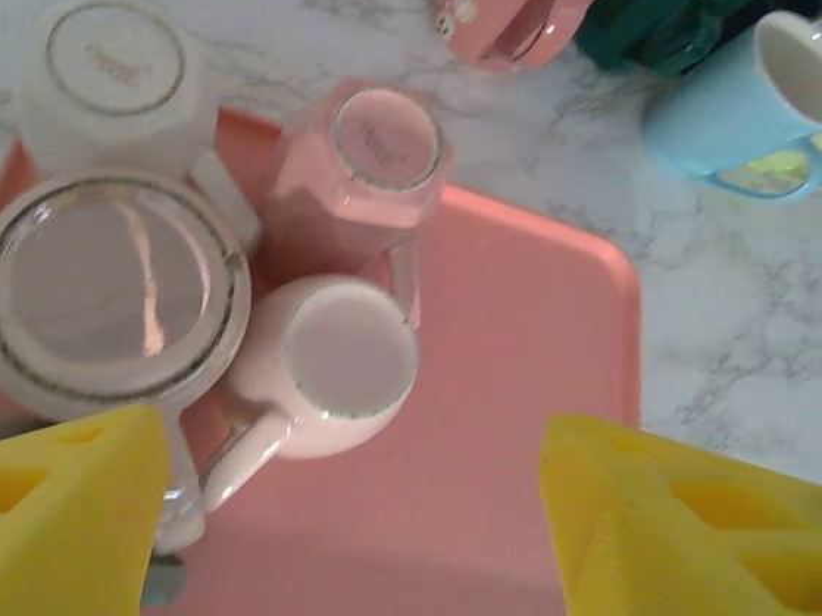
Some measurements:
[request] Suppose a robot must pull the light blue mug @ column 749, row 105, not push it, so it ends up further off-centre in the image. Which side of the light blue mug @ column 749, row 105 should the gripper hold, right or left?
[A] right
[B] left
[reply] [A] right
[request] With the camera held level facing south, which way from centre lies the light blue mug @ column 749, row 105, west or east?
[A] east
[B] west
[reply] [B] west
